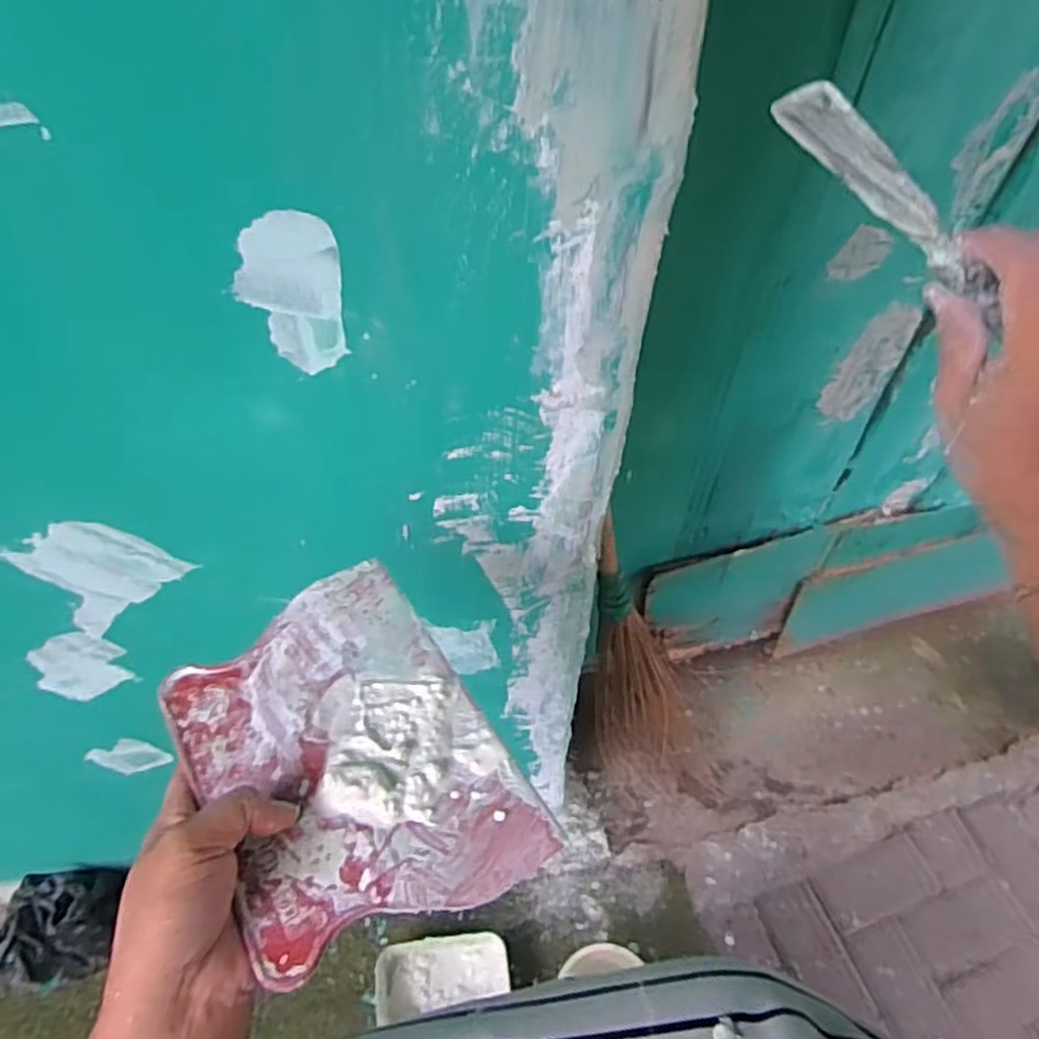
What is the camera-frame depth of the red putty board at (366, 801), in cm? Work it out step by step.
Opposite edges: (306, 587), (453, 913)
Real span parallel to the image plane: about 19.0 cm
Span in the image = sqrt((453 - 306)^2 + (913 - 587)^2) = 358 px
Focal length: about 740 px
Distance from the camera = focal length * real span / span in the image = 740 * 19.0 / 358 = 39.3 cm
